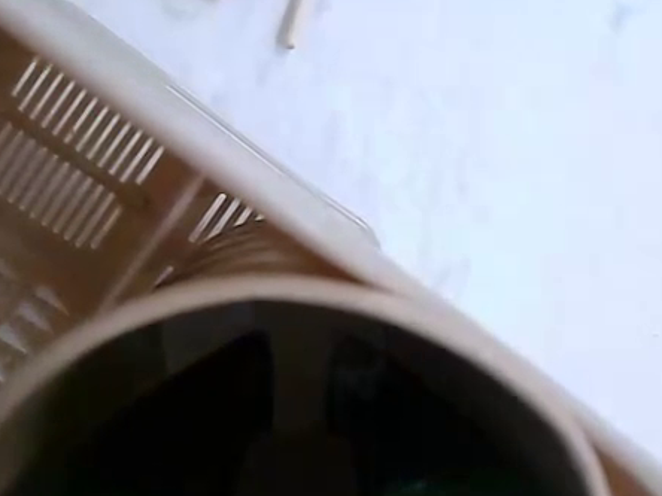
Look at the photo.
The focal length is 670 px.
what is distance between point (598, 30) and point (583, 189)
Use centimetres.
6.8cm

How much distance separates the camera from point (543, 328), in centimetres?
25.2cm

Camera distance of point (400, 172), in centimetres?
24.4cm

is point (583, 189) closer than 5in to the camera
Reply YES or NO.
NO

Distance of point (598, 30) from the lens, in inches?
11.0in

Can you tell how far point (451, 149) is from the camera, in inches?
9.9in

